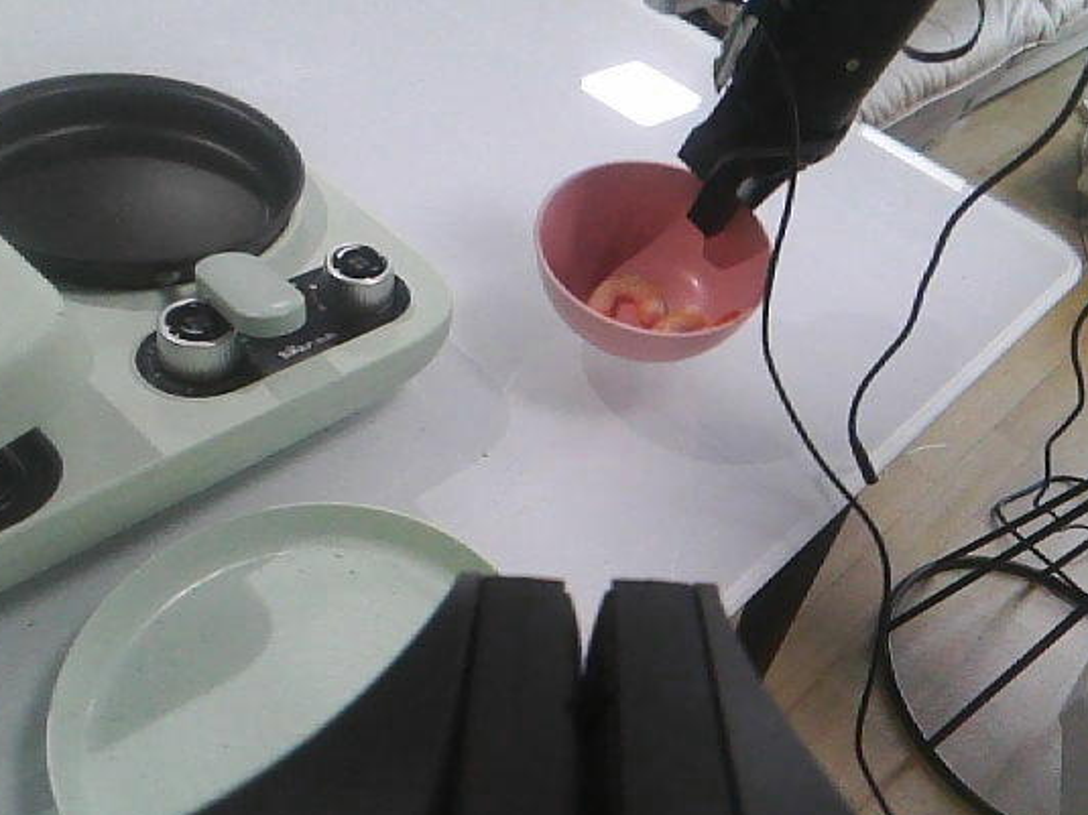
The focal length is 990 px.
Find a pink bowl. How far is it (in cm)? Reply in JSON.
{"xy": [613, 210], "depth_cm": 59.3}
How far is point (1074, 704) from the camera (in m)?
0.507
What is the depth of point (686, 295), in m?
0.609
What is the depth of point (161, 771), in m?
0.367
